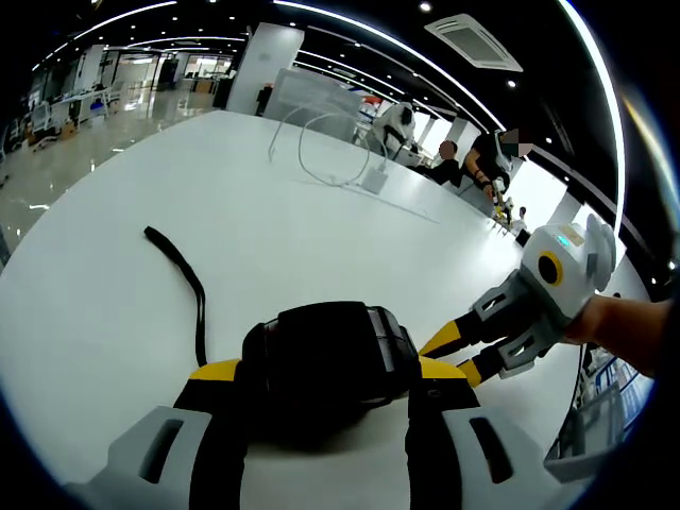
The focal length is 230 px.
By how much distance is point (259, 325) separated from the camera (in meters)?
0.09

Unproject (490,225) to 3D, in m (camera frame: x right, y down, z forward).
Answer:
(0.908, -0.191, 1.070)

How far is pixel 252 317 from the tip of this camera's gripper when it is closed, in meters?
0.09

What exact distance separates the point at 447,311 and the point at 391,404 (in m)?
0.17

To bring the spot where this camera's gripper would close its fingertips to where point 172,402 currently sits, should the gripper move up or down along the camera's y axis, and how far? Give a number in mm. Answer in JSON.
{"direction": "down", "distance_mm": 30}

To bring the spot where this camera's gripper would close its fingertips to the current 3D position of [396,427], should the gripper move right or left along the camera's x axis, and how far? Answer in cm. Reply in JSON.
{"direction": "right", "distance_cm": 4.6}

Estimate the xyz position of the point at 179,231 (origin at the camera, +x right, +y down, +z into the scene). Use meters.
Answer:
(-0.165, -0.029, 0.198)

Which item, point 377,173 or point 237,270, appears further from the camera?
point 377,173

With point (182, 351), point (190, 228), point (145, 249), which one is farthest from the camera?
point (190, 228)

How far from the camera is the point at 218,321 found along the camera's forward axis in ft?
0.50

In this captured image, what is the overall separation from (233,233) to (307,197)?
16.5cm

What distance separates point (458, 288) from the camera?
333 millimetres

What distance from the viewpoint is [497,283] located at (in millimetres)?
448

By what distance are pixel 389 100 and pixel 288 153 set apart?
6.24m

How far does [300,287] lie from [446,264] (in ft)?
0.98

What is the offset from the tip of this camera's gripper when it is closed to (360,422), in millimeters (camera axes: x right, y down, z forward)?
(16, 61, 17)

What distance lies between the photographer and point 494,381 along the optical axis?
0.20 m

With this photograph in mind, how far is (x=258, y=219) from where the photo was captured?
0.27 metres

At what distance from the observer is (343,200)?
40.8 cm

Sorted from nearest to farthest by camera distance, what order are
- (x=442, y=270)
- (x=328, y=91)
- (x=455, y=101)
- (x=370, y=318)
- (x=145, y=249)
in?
(x=370, y=318) < (x=145, y=249) < (x=442, y=270) < (x=328, y=91) < (x=455, y=101)

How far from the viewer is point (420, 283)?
29.9cm

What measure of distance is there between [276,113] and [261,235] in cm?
97.2

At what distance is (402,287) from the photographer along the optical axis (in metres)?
0.27

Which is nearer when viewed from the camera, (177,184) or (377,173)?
(177,184)

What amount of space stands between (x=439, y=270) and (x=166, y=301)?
37.6 centimetres

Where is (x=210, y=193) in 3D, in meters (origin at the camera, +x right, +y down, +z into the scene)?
(-0.169, -0.089, 0.268)

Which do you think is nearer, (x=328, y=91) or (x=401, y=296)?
(x=401, y=296)
